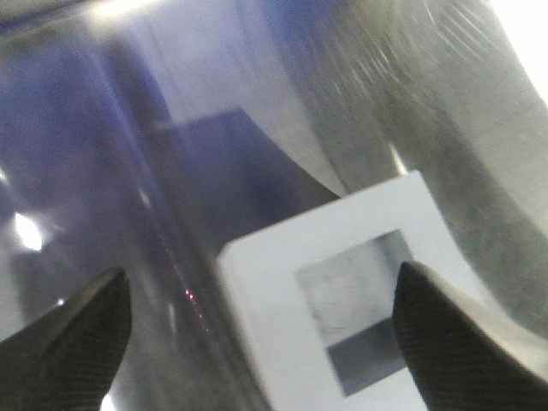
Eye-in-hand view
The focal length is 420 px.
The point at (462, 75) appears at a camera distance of 293 millimetres.
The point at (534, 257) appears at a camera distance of 259 millimetres.
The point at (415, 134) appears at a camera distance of 266 millimetres.
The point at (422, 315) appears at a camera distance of 105 millimetres.
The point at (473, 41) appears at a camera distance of 300 millimetres.
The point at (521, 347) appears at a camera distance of 78 millimetres.
